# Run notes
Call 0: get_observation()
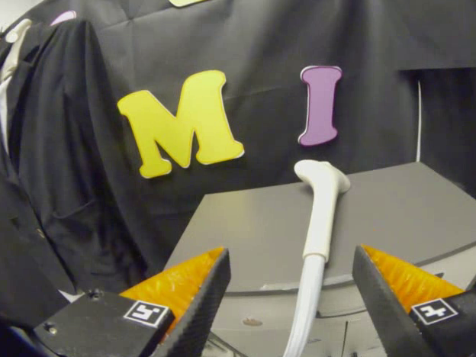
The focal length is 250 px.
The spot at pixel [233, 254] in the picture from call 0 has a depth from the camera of 14.1 inches.
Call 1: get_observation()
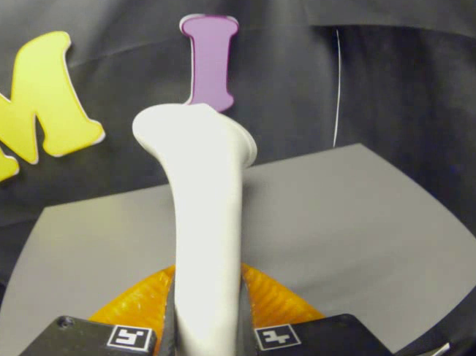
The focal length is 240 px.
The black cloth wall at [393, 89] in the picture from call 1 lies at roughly 14.9 inches from the camera.
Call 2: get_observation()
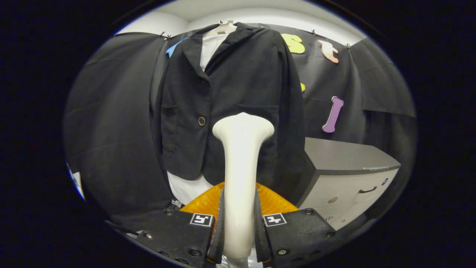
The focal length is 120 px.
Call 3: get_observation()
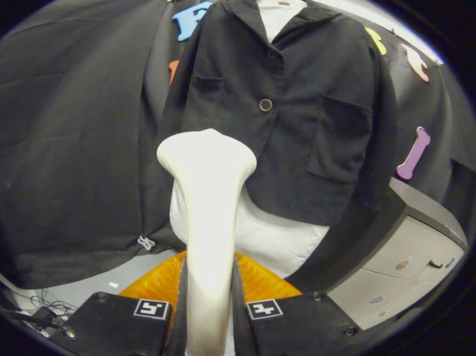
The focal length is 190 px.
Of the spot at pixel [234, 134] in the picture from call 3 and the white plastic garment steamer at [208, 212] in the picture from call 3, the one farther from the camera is the spot at pixel [234, 134] in the picture from call 3.
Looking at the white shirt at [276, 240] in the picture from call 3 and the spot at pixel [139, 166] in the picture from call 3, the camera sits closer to the white shirt at [276, 240] in the picture from call 3.
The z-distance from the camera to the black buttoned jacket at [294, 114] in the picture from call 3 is 11.3 inches.
